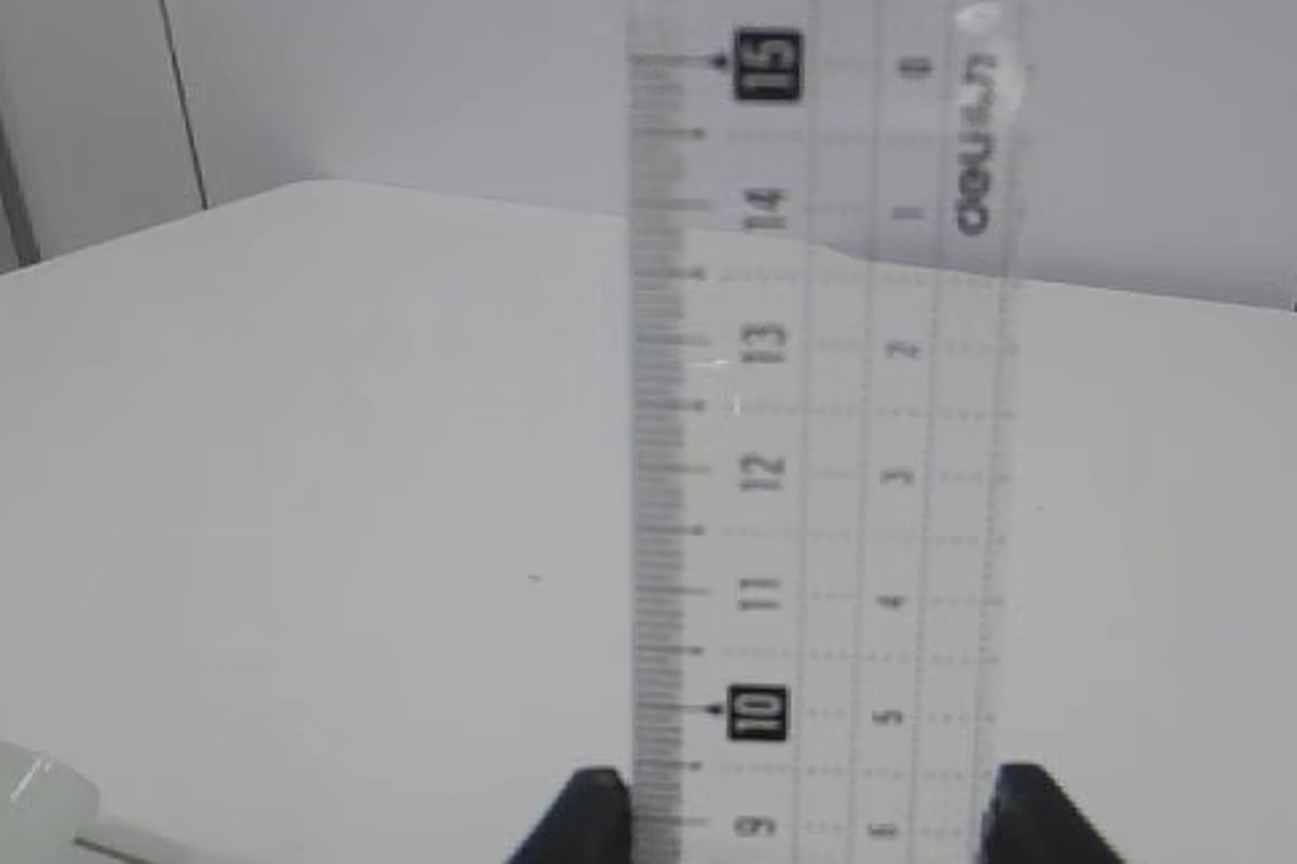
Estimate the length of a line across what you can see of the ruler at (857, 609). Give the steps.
Actual span ≈ 3.1 cm
Opposite edges: (636, 609), (999, 609)
Apparent span = 999 − 636 = 363 px
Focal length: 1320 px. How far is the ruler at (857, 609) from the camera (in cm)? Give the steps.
Distance = focal length × actual span / apparent span = 1320 × 3.1 / 363 = 11.3 cm
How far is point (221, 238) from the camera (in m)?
0.84
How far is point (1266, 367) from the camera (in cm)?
64.6
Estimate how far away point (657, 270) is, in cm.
10.5
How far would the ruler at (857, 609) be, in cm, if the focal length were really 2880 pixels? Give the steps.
Distance = focal length × actual span / apparent span = 2880 × 3.1 / 363 = 24.6 cm
